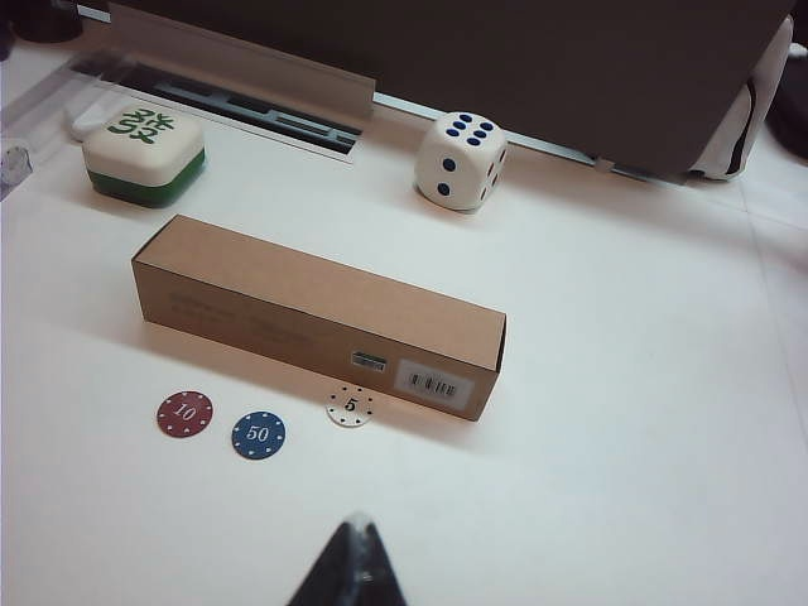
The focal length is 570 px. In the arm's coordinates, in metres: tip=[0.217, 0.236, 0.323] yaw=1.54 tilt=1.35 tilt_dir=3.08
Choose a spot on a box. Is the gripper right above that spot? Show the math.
Box: at (317, 312)
Spot straight below the gripper: below the picture
Error right in the picture ≈ -0.038 m
Error up in the picture ≈ 0.262 m
Picture right, in the arm's axes = (cos(yaw), sin(yaw)) = (cos(1.54), sin(1.54)) = (0.031, 1.000)
Picture up, in the arm's axes = (-sin(yaw), cos(yaw)) = (-1.000, 0.031)
Move = error right × picture right + error up × picture up = -0.038 × (0.031, 1.000) + 0.262 × (-1.000, 0.031) = (-0.263, -0.030) m
Target = tip + move = (0.217, 0.236) + (-0.263, -0.030) = (-0.046, 0.206) m
Length of the move = √((-0.263)² + (-0.030)²) = 0.265 m
Lined up (within 0.02 m)? 0.265 ≥ 0.02, so no
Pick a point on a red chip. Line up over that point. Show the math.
Red chip: at (184, 412)
Spot straight below the gripper: below the picture
Error right in the picture ≈ -0.127 m
Error up in the picture ≈ 0.204 m
Picture right, in the arm's axes = (cos(yaw), sin(yaw)) = (cos(1.54), sin(1.54)) = (0.031, 1.000)
Picture up, in the arm's axes = (-sin(yaw), cos(yaw)) = (-1.000, 0.031)
Move = error right × picture right + error up × picture up = -0.127 × (0.031, 1.000) + 0.204 × (-1.000, 0.031) = (-0.208, -0.121) m
Target = tip + move = (0.217, 0.236) + (-0.208, -0.121) = (0.009, 0.115) m
Length of the move = √((-0.208)² + (-0.121)²) = 0.241 m
Lined up to begin with (within 0.02 m)? 0.241 ≥ 0.02, so no
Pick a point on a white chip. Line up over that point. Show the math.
White chip: at (351, 407)
Spot straight below the gripper: below the picture
Error right in the picture ≈ -0.004 m
Error up in the picture ≈ 0.226 m
Picture right, in the arm's axes = (cos(yaw), sin(yaw)) = (cos(1.54), sin(1.54)) = (0.031, 1.000)
Picture up, in the arm's axes = (-sin(yaw), cos(yaw)) = (-1.000, 0.031)
Move = error right × picture right + error up × picture up = -0.004 × (0.031, 1.000) + 0.226 × (-1.000, 0.031) = (-0.226, 0.003) m
Target = tip + move = (0.217, 0.236) + (-0.226, 0.003) = (-0.009, 0.239) m
Length of the move = √((-0.226)² + 0.003²) = 0.226 m
Lined up to begin with (within 0.02 m)? 0.226 ≥ 0.02, so no
